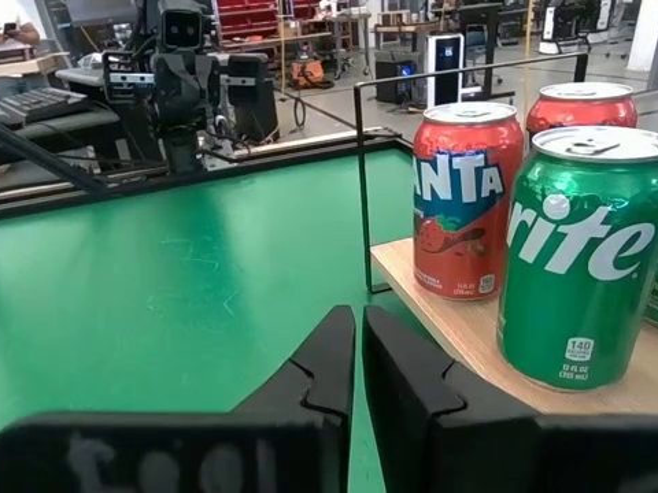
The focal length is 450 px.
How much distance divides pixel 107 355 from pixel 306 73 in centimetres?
436.8

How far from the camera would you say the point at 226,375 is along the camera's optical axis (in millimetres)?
318

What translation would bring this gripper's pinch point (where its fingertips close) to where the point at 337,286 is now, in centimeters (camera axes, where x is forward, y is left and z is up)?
(30.3, -0.1, -1.8)

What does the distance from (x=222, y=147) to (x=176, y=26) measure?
26.4 centimetres

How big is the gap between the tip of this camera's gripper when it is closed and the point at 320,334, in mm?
25

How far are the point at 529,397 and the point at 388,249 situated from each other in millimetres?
173

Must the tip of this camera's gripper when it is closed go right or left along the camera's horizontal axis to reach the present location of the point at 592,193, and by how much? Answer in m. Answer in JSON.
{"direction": "right", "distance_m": 0.096}

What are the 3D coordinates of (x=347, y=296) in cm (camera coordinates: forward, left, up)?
(39.8, -1.6, -4.5)

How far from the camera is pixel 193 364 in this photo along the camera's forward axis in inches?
13.00

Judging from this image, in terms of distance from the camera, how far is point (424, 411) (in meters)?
0.062

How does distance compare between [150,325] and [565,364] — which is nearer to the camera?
[565,364]

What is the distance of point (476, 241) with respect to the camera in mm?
281

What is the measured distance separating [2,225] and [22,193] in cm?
10.2

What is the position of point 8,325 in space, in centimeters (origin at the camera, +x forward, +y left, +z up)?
(39.1, 29.1, -7.2)

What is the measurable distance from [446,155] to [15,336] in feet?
1.260

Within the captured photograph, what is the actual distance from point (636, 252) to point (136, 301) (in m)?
0.385

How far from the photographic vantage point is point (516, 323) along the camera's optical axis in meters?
0.226

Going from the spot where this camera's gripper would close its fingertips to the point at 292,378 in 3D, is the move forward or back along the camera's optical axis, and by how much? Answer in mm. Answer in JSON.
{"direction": "back", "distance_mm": 41}

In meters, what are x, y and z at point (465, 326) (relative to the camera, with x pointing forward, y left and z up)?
(0.281, -0.085, -0.050)

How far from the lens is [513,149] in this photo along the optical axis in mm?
258

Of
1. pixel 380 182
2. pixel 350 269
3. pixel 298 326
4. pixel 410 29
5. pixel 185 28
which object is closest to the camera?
pixel 298 326

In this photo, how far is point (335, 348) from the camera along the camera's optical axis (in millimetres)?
80

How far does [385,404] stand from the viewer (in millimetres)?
80

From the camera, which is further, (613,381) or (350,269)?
(350,269)

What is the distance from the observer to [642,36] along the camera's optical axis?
12.450 feet

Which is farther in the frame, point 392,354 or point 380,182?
point 380,182

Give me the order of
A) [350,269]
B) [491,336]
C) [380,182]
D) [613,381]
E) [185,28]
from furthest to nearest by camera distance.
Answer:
[380,182] > [185,28] > [350,269] > [491,336] > [613,381]
